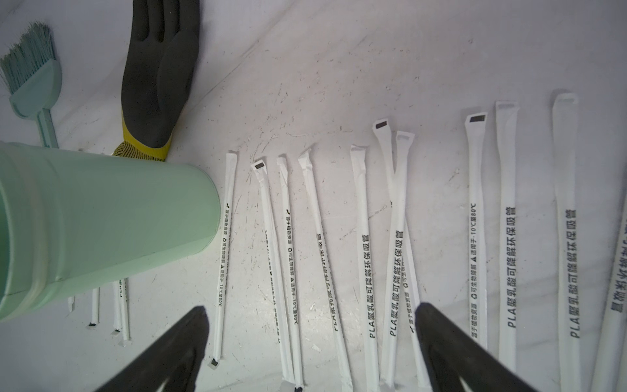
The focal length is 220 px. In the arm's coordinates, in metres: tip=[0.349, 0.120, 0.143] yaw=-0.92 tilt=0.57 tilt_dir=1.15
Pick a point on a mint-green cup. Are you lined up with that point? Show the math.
Mint-green cup: pixel (101, 217)
Where the gripper would land: (348, 251)
Gap right in the image ≈ -0.152 m
Gap up in the image ≈ 0.035 m
Image right, in the arm's axes = (cos(yaw), sin(yaw)) = (cos(-0.92), sin(-0.92)) = (0.606, -0.796)
Image up, in the arm's axes = (-sin(yaw), cos(yaw)) = (0.796, 0.606)
Move = gap right × image right + gap up × image up = -0.152 × (0.606, -0.796) + 0.035 × (0.796, 0.606) = (-0.064, 0.142) m
Goal = tip + move = (0.349, 0.120) + (-0.064, 0.142) = (0.285, 0.262) m
Distance to move = √((-0.064)² + 0.142²) = 0.156 m
Lined up (within 0.02 m)? 0.156 ≥ 0.02, so no
